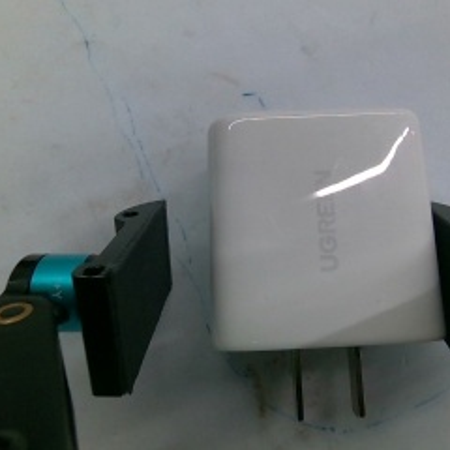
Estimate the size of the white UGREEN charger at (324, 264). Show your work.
Physical size ≈ 4.6 cm
Edges: (318, 114), (328, 346)
Apparent size = √((328 − 318)² + (346 − 114)²) = 232 px
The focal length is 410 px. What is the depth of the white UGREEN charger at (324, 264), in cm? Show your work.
Depth = focal length × physical size ÷ apparent size = 410 × 4.6 ÷ 232 = 8.1 cm
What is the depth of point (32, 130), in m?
0.113
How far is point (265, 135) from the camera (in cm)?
8.4
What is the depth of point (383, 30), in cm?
12.0
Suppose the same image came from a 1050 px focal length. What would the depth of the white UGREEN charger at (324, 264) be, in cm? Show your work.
Depth = focal length × physical size ÷ apparent size = 1050 × 4.6 ÷ 232 = 20.8 cm
